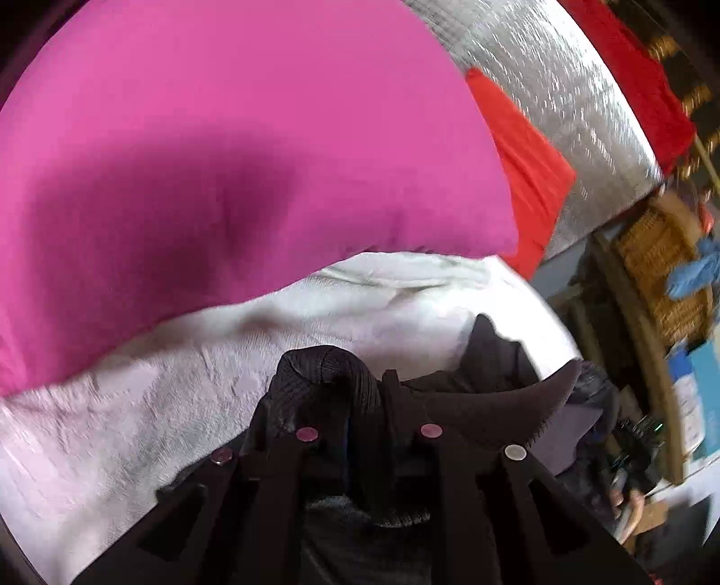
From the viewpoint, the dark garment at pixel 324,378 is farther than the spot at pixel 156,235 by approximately 4.0 centimeters.
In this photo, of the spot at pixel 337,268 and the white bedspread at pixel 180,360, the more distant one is the spot at pixel 337,268.
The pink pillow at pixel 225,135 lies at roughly 6.7 centimeters from the camera.
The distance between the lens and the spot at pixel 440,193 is 12.5 centimeters.
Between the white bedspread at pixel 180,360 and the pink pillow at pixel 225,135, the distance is 9.8 centimeters.
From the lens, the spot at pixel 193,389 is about 10.6 centimeters away.
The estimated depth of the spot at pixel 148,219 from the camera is 6.4 centimeters.
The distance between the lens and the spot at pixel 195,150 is 6.3 centimeters.
